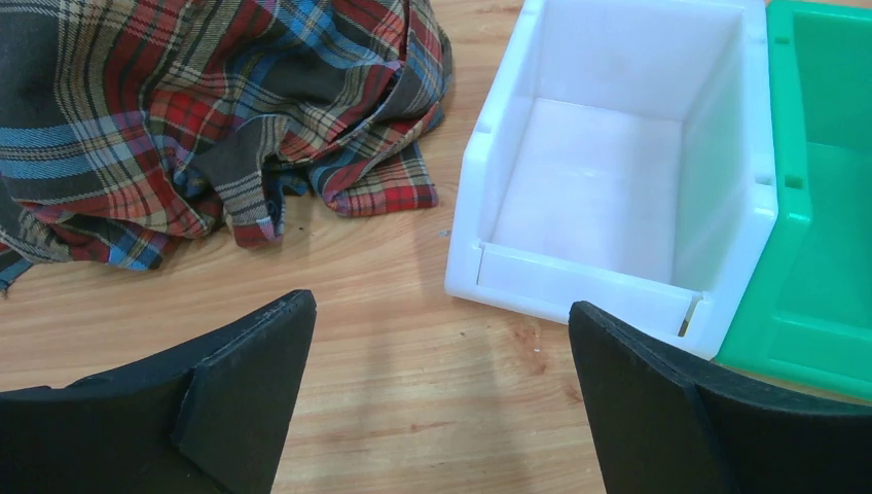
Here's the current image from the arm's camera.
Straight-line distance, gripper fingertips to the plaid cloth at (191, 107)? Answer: Approx. 18.2 cm.
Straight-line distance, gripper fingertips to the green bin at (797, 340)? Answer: Approx. 14.4 cm.
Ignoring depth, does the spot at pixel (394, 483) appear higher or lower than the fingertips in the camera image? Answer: Lower.
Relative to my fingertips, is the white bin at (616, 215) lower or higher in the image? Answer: Higher.
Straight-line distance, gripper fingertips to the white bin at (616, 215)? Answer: Approx. 15.1 cm.
